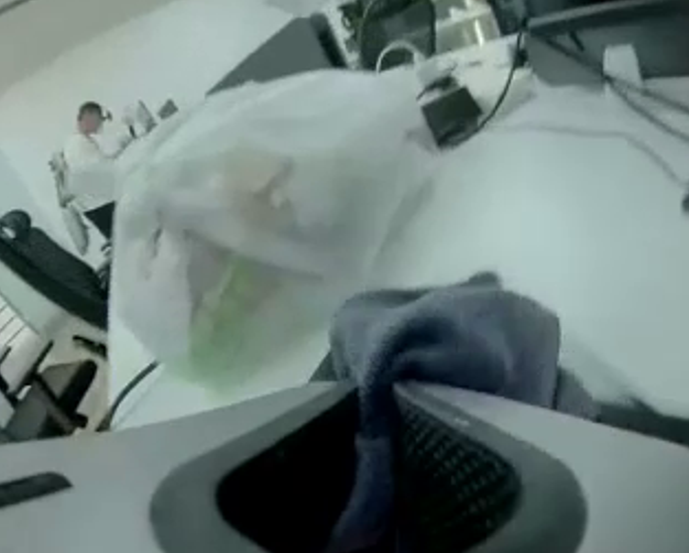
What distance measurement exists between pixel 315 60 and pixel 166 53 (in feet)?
12.869

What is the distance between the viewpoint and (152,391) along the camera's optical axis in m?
0.272

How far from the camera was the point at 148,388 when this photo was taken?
10.92 inches

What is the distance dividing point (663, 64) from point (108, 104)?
4.410 m

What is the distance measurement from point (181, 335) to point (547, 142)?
0.354 meters

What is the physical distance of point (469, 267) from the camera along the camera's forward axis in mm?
212

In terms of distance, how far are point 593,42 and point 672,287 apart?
295 millimetres

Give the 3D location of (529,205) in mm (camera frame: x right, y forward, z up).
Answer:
(139, 221, 50)

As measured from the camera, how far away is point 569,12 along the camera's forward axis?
6.67 inches

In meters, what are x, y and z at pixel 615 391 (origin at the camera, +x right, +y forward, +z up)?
(0.113, 0.115, -0.054)

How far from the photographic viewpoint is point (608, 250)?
16.0cm

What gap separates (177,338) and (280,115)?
17.4 centimetres

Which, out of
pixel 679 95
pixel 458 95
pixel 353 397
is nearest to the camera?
pixel 353 397

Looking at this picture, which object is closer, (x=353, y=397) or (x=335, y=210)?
(x=353, y=397)

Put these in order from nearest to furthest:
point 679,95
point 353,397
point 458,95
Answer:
1. point 353,397
2. point 679,95
3. point 458,95

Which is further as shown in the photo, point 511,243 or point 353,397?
point 511,243

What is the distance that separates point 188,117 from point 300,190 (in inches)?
5.00

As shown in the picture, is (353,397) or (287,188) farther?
(287,188)

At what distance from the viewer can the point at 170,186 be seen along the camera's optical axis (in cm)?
21.1

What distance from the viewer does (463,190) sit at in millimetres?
279

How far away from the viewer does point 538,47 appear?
0.953 ft

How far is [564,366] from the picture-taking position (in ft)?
0.444

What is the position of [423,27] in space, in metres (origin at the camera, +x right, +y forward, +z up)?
(0.339, 1.193, 1.108)
